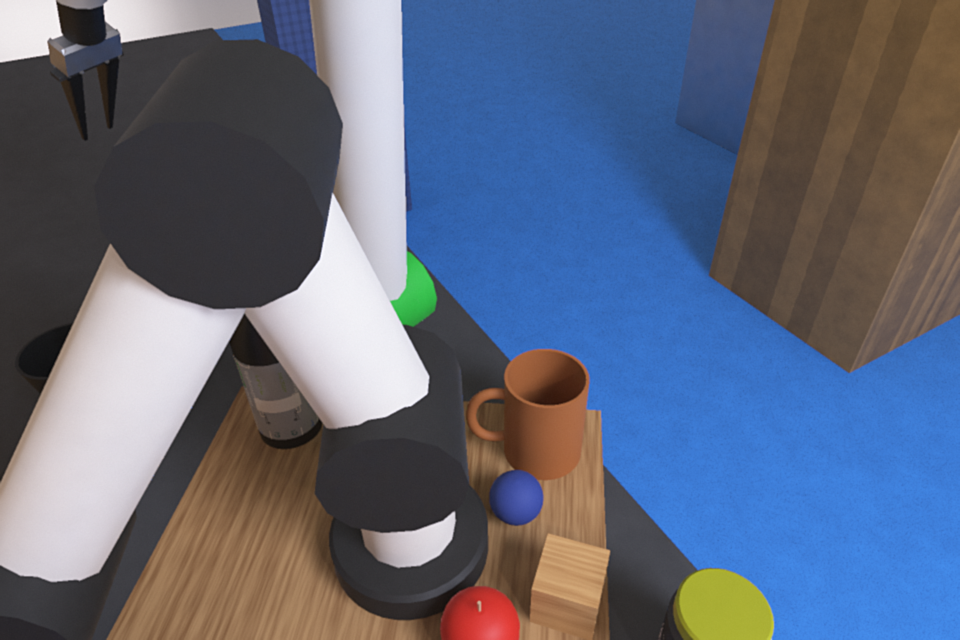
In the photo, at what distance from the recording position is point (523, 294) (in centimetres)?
209.0

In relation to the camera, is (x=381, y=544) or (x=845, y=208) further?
(x=845, y=208)

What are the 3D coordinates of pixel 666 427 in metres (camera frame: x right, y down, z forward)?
(0.456, 0.263, 1.665)

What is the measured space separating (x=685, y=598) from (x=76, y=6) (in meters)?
0.802

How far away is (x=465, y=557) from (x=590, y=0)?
4766 mm

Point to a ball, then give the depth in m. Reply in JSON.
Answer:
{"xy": [516, 497], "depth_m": 0.587}

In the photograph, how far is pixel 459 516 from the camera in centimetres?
58.4

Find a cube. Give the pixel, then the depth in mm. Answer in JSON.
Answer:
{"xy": [569, 586], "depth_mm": 516}

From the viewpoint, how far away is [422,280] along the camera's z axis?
2.097 feet

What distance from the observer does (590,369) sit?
5.999 feet

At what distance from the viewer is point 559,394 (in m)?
0.679

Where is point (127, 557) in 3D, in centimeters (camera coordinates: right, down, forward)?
(-31.0, 20.9, 59.9)

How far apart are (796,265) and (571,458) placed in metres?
1.434

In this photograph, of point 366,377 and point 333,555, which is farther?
point 333,555

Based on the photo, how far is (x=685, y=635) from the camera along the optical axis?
1.467 feet

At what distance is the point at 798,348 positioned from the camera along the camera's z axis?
1878 millimetres

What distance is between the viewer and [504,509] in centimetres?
59.0

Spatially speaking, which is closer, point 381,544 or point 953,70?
point 381,544

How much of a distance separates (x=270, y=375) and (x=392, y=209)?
0.654 ft
